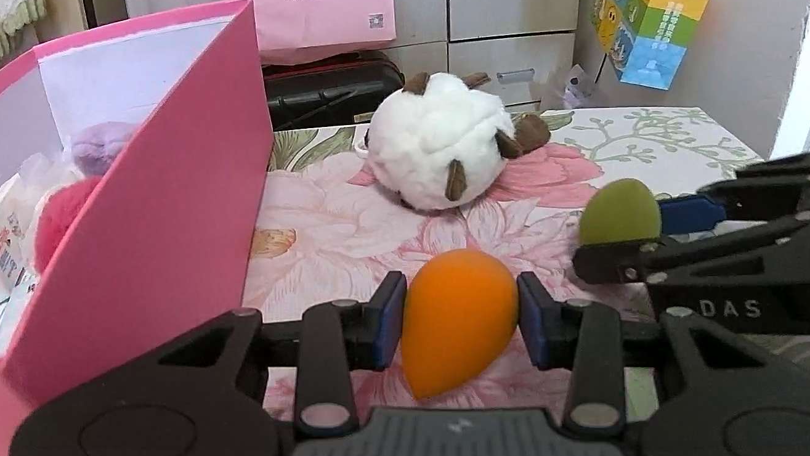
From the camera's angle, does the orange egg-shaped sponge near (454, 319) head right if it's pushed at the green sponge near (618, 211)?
yes
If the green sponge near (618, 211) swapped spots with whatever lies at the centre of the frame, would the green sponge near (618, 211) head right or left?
left
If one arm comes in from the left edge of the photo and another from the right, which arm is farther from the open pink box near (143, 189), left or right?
right
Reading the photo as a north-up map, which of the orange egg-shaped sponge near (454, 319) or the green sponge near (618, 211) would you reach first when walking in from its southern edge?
the orange egg-shaped sponge
